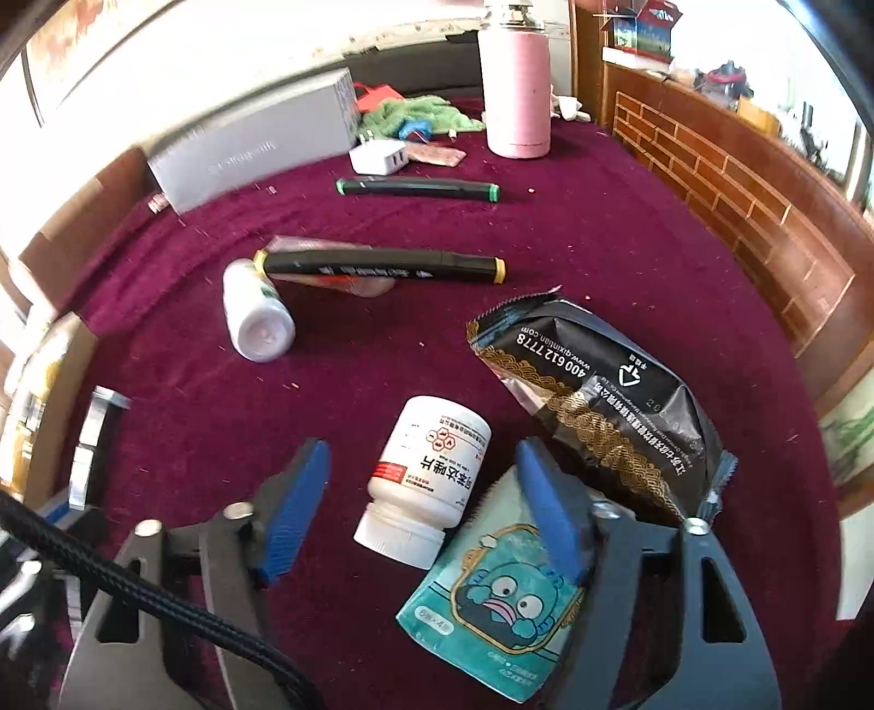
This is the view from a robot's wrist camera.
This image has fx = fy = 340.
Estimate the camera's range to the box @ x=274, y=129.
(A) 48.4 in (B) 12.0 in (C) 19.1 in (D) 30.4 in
(B) 12.0 in
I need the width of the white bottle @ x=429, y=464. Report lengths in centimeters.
3.2 cm.
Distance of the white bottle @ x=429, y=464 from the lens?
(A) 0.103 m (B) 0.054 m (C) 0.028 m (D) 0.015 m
(A) 0.103 m
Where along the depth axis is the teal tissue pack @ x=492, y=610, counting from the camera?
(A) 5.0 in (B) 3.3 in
(B) 3.3 in
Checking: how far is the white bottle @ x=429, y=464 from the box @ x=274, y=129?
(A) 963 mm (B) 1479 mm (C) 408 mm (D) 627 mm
(C) 408 mm
